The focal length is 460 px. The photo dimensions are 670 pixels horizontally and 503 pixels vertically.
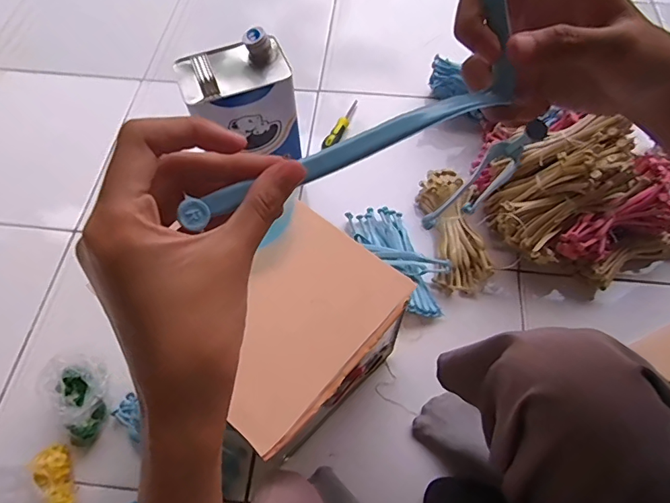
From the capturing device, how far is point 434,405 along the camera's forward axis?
66.6 cm

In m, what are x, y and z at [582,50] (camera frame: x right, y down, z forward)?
(0.110, -0.089, 0.206)

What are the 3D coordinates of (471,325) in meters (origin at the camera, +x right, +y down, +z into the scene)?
(0.218, 0.117, 0.735)

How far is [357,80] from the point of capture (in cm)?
207.3

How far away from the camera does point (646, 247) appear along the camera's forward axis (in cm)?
74.9

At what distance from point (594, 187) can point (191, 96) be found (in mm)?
594

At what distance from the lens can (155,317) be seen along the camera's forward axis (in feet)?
0.56

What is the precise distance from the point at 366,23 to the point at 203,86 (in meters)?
1.37

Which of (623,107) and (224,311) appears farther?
(623,107)

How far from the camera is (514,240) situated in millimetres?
722

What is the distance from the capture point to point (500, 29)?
0.22 m

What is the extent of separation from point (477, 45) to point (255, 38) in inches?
21.51

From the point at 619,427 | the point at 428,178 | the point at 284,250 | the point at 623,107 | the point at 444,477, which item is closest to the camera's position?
the point at 623,107

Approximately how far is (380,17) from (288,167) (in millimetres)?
1821

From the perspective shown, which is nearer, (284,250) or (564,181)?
(284,250)

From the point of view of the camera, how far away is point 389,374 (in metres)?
0.70

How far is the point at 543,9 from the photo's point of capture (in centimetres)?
22.7

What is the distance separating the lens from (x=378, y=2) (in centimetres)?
172.8

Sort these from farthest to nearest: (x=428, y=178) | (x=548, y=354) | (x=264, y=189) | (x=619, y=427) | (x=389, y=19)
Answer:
1. (x=389, y=19)
2. (x=428, y=178)
3. (x=548, y=354)
4. (x=619, y=427)
5. (x=264, y=189)

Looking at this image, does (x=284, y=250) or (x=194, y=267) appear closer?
(x=194, y=267)

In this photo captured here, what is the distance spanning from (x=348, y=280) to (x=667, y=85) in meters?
0.34

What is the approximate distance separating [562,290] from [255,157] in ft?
2.34

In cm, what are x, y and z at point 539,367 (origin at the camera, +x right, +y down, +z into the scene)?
(14.6, 8.3, 32.9)
